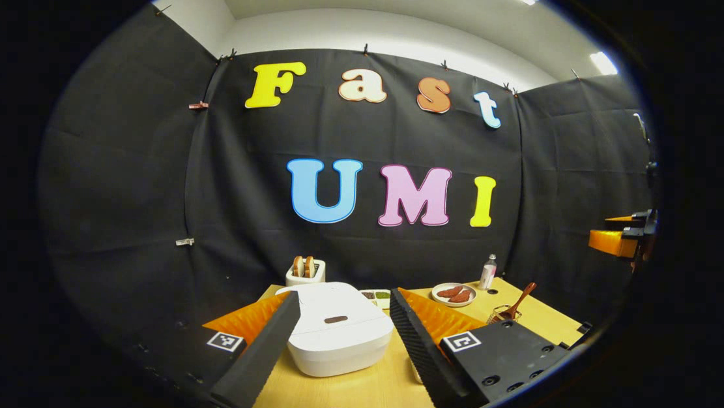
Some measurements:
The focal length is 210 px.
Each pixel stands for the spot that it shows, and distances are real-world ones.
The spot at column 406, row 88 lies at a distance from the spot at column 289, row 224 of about 94.0 cm.
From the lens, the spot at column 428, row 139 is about 91.9 cm away.
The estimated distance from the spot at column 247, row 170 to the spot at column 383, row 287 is 88.8 cm.
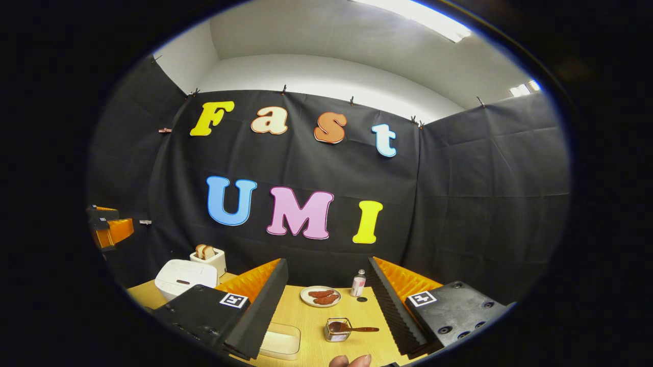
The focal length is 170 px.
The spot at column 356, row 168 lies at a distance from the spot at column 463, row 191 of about 71.0 cm.
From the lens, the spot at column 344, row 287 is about 87.5 cm away.
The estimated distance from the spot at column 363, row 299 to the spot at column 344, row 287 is 28.2 cm.
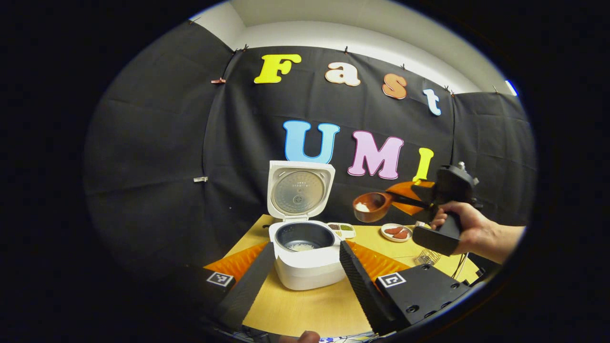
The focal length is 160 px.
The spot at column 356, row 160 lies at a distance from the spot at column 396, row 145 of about 30.6 cm.
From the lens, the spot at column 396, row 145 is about 83.6 cm away.
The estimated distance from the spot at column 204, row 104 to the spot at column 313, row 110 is 67.4 cm.
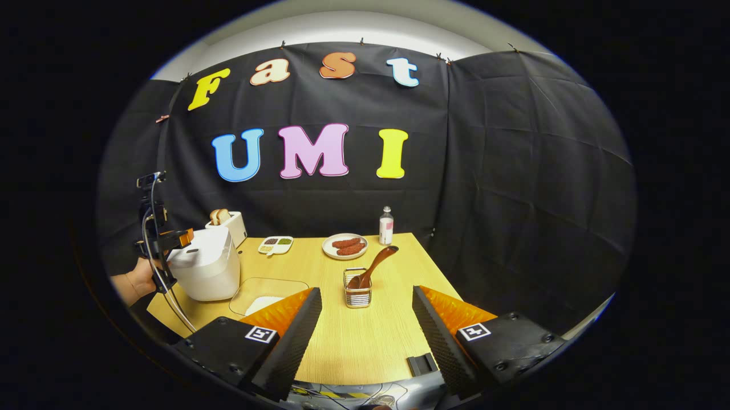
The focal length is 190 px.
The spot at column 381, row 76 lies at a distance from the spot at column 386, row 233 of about 101.0 cm.
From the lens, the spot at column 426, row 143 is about 97.2 cm away.
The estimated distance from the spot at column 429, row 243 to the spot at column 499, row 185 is 67.1 cm.
